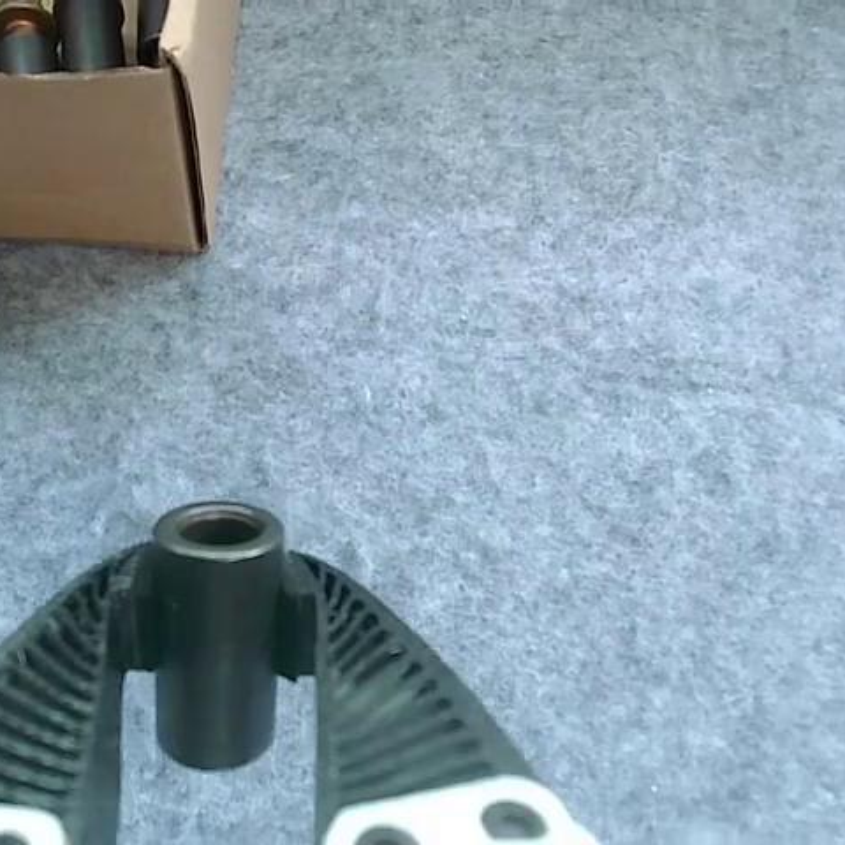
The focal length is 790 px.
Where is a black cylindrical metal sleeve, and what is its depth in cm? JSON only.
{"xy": [215, 555], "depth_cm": 10.6}
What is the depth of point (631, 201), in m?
0.217
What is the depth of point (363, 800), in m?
0.079
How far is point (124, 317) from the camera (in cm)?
20.9
